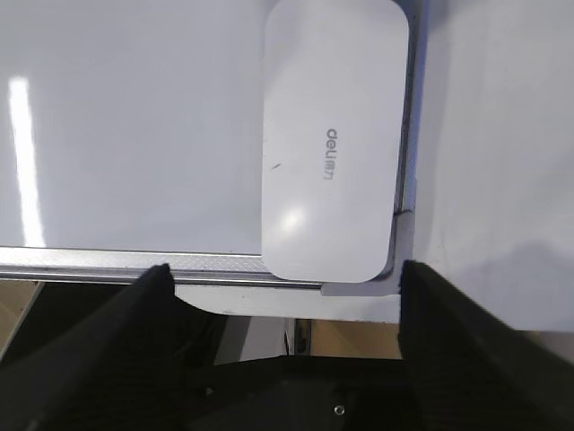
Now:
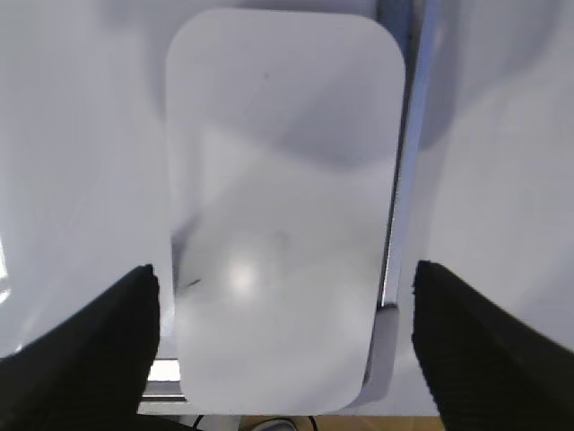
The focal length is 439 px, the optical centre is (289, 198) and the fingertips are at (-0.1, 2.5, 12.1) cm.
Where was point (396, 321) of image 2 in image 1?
[413, 222]
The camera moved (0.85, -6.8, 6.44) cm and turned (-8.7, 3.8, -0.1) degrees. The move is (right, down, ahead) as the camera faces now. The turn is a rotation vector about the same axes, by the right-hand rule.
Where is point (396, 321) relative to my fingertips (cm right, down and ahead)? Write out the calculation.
In image 1: (413, 222)
Lens distortion: small
Without the rotation = (413, 222) rotated by (8.7, -3.8, 0.1) degrees = (382, 155)
Disparity in y = 155 - 321 = -166 px
Pixels from centre = 155 - 198 = -43 px
Depth = (focal length * move down - pixels from centre * move ahead) / disparity = (439 * (-6.8) - (-43) * 6.44) / (-166) = (-2985.2 - (-276.92)) / (-166) = -2708.28 / (-166) = 16.3 cm
Right of the camera = (x - centre x) * depth / focal length = (396 - 289) * 16.3 / 439 = 4.0 cm
Down from the camera = (y - centre y) * depth / focal length = (321 - 198) * 16.3 / 439 = 4.6 cm
Offset = (right, down, depth) - fingertips = (4.0, 4.6, 16.3) - (-0.1, 2.5, 12.1) = (4.1, 2.1, 4.2) cm
If I closed now, would that point be between the fingertips? no
